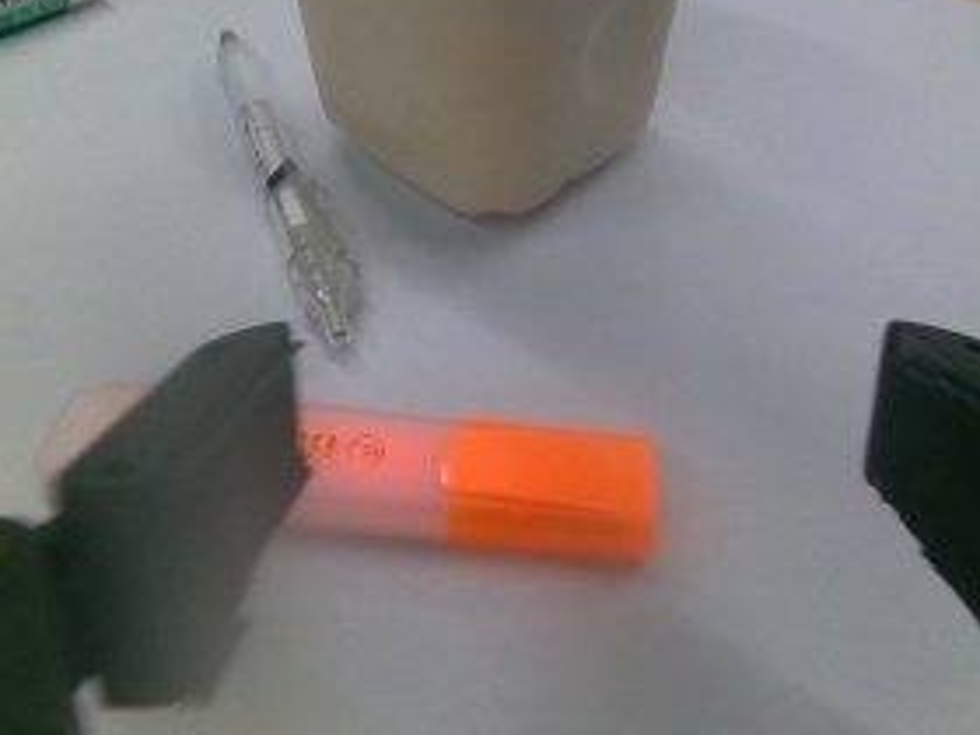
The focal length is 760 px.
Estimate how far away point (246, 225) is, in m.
0.207
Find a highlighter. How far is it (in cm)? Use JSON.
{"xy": [498, 484], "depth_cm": 14.3}
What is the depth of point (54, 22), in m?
0.274
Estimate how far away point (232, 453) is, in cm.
7.7
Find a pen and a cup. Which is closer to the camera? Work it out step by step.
Pen: pixel (320, 264), depth: about 18.9 cm
Cup: pixel (488, 1), depth: about 15.5 cm
Compare the depths: 15.5 < 18.9
Closer: cup
